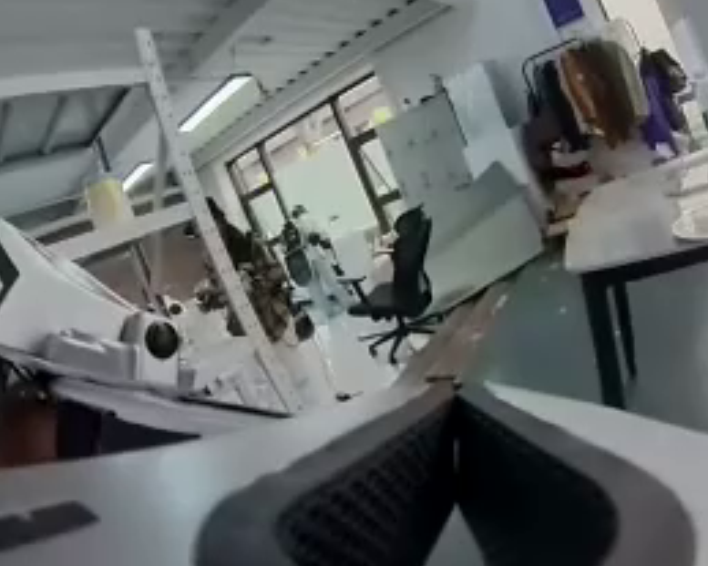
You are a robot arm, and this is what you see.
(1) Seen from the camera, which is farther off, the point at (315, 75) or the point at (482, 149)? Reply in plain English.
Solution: From the camera's viewpoint, the farther of the point at (315, 75) and the point at (482, 149) is the point at (315, 75).
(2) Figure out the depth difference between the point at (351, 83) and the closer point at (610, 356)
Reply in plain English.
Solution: With the point at (610, 356) set to zero depth, the point at (351, 83) sits at 392 centimeters.
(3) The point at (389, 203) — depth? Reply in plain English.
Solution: The point at (389, 203) has a depth from the camera of 513 centimeters.
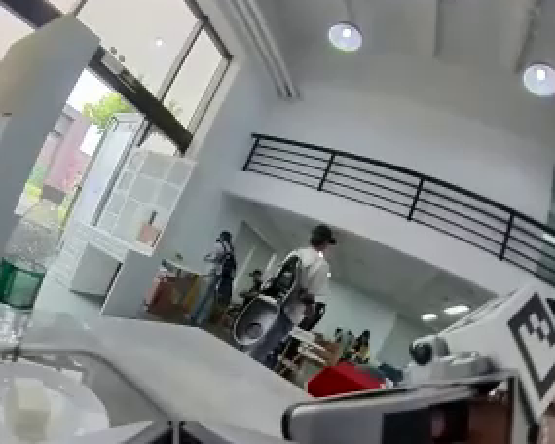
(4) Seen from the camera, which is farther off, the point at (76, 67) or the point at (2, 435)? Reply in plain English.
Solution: From the camera's viewpoint, the farther of the point at (76, 67) and the point at (2, 435) is the point at (76, 67).
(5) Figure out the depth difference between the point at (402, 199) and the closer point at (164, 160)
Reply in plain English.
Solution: With the point at (164, 160) set to zero depth, the point at (402, 199) sits at 178 centimeters.
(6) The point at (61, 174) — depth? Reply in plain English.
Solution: The point at (61, 174) has a depth from the camera of 335 centimeters.
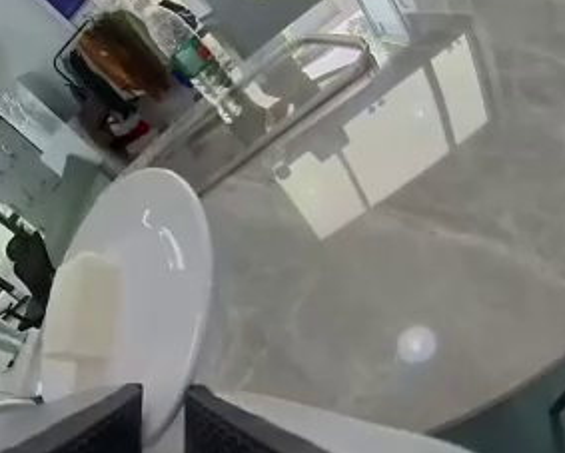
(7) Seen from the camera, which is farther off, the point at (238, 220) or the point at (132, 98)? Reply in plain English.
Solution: From the camera's viewpoint, the farther of the point at (238, 220) and the point at (132, 98) is the point at (132, 98).
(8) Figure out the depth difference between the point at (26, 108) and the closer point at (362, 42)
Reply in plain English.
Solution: With the point at (362, 42) set to zero depth, the point at (26, 108) sits at 174 centimeters.
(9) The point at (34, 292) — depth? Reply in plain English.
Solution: The point at (34, 292) has a depth from the camera of 180 centimeters.
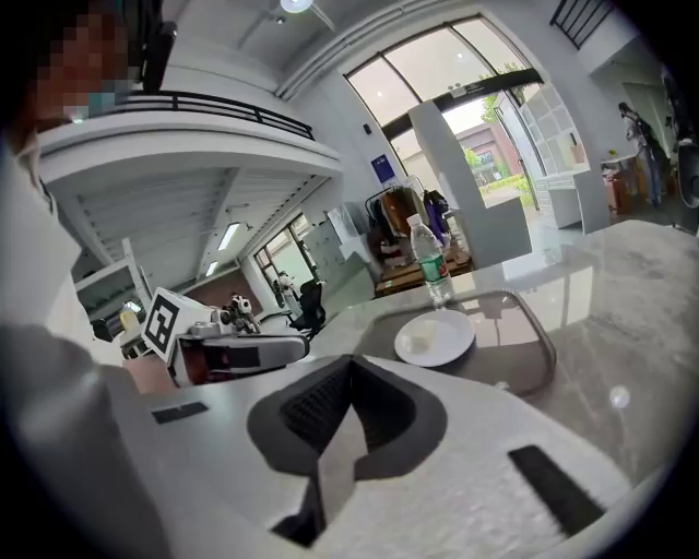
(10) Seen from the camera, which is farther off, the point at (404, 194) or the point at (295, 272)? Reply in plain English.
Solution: From the camera's viewpoint, the farther of the point at (404, 194) and the point at (295, 272) is the point at (295, 272).
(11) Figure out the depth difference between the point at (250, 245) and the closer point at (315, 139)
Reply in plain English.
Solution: With the point at (315, 139) set to zero depth, the point at (250, 245) sits at 202 centimeters.
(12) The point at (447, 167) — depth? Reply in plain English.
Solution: The point at (447, 167) has a depth from the camera of 122 centimeters.
